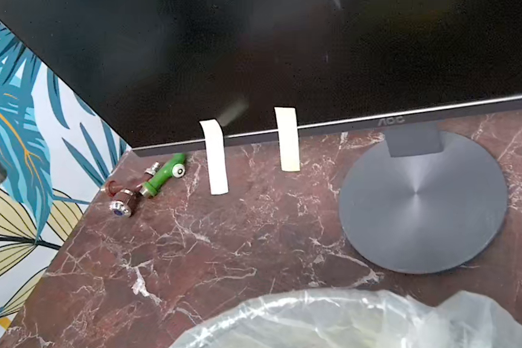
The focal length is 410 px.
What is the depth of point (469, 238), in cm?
44.8
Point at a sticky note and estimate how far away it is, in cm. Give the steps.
Location: (214, 136)
Edge pixels: (210, 120), (221, 194)
Apparent span = sqrt((221 - 210)^2 + (194 - 120)^2) = 75 px
Real span ≈ 7.3 cm
Distance from the camera = focal length * real span / apparent span = 410 * 7.3 / 75 = 39.9 cm
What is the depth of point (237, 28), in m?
0.318
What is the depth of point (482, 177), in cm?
48.0
